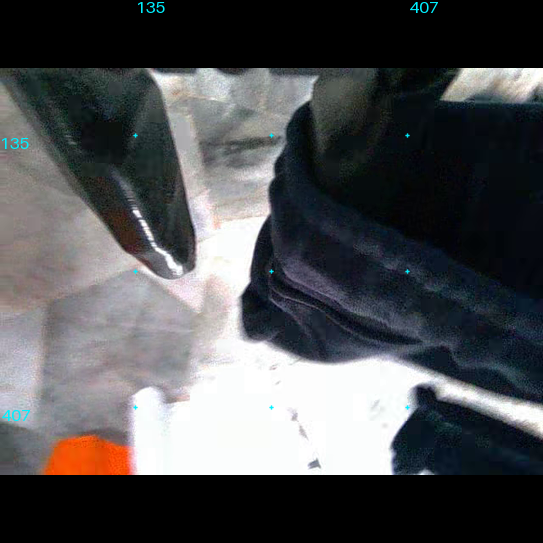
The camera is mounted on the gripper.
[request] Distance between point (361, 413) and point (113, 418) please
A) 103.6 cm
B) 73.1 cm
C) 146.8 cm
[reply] B)
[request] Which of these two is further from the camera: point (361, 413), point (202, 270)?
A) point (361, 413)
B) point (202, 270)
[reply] A)
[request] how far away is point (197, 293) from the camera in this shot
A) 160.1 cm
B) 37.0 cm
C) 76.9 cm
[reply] C)
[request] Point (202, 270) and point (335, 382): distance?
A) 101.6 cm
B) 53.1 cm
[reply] B)
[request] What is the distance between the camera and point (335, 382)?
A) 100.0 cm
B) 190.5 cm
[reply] A)
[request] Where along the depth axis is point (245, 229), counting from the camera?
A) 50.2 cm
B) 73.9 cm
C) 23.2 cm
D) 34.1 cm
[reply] B)
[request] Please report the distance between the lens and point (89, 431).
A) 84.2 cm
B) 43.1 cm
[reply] A)
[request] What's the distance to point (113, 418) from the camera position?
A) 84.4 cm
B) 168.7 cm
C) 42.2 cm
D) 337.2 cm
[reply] A)
